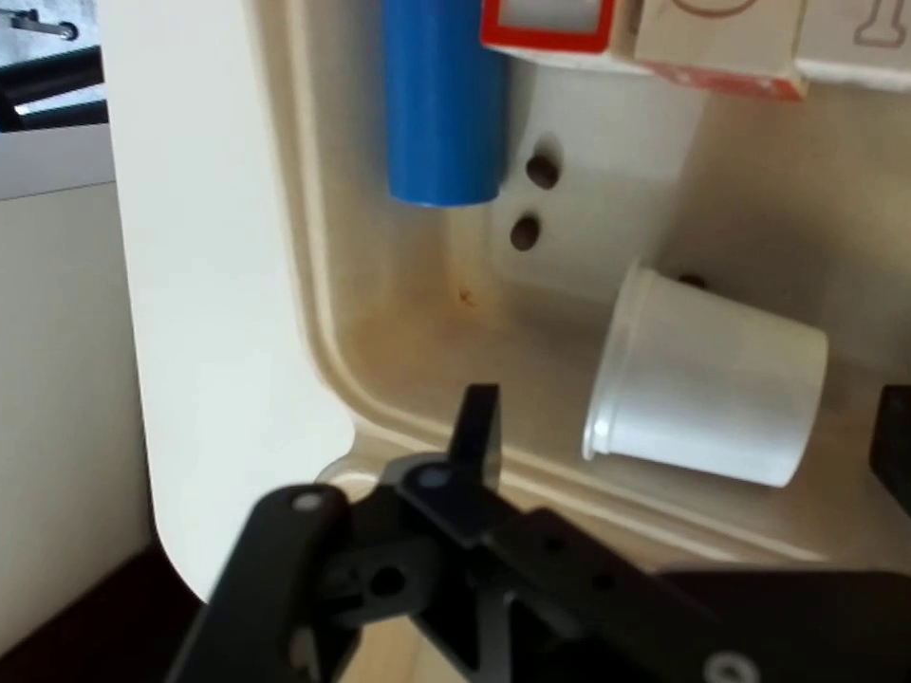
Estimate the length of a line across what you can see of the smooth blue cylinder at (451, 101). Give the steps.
Physical size ≈ 3.0 cm
Endpoints: (385, 104), (506, 100)
Apparent size = √((506 − 385)² + (104 − 100)²) = 121 px
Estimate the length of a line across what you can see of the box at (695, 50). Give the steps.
Physical size ≈ 2.9 cm
Endpoints: (636, 50), (793, 50)
Apparent size = 793 − 636 = 157 px
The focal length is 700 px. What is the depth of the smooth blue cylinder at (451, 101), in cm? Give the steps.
Distance from the camera = focal length × physical size / apparent size = 700 × 3.0 / 121 = 17.4 cm
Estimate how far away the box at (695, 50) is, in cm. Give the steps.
Distance from the camera = focal length × physical size / apparent size = 700 × 2.9 / 157 = 12.9 cm
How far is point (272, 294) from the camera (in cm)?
26.3
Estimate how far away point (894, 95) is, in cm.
14.4
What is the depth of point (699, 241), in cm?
17.5
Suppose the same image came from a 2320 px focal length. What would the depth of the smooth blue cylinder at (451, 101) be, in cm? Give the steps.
Distance from the camera = focal length × physical size / apparent size = 2320 × 3.0 / 121 = 57.5 cm
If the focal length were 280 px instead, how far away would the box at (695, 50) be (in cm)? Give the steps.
Distance from the camera = focal length × physical size / apparent size = 280 × 2.9 / 157 = 5.2 cm
